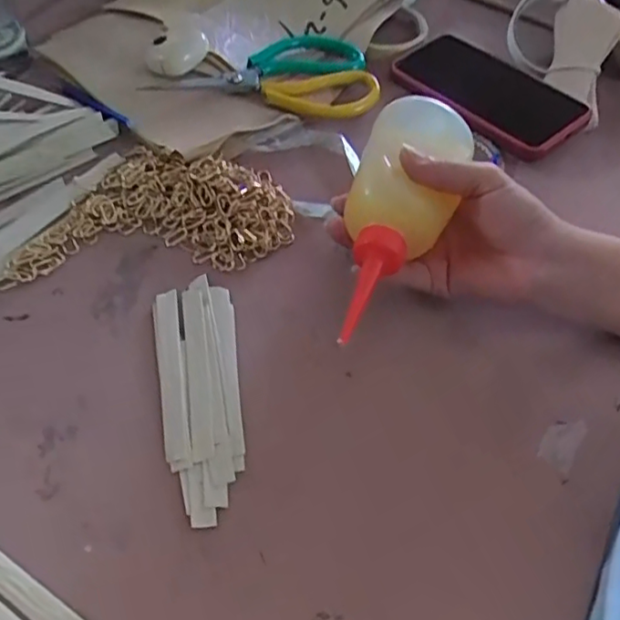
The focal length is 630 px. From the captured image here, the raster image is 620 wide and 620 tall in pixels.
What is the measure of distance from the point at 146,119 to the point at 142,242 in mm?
110

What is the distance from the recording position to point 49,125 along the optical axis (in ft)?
1.560

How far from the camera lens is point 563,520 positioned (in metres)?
0.338

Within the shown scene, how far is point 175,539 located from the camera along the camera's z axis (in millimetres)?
320

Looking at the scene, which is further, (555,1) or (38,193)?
(555,1)

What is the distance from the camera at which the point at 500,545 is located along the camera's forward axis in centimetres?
33.1

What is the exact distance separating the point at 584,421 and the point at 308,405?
0.535 feet

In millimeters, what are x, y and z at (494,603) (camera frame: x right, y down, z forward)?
(92, 146, 315)

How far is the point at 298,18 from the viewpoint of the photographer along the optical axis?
1.872 ft

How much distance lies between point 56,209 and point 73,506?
21.4 cm

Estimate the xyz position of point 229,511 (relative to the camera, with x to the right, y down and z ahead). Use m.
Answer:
(-0.042, 0.105, 0.328)

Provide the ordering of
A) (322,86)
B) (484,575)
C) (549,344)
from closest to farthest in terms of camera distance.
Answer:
(484,575) → (549,344) → (322,86)

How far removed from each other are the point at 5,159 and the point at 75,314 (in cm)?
14.2

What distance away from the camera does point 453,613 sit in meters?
0.312

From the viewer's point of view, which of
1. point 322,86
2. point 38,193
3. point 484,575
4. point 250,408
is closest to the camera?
point 484,575

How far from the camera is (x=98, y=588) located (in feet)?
1.002

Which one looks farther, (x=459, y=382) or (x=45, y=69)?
(x=45, y=69)

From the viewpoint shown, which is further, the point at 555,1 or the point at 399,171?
the point at 555,1

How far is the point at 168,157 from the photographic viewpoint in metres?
0.458

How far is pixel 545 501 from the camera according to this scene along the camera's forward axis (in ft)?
1.128

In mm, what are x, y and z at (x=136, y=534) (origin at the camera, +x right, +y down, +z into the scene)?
(-89, 115, 323)

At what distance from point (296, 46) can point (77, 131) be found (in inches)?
7.86

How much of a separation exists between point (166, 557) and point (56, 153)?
305 mm
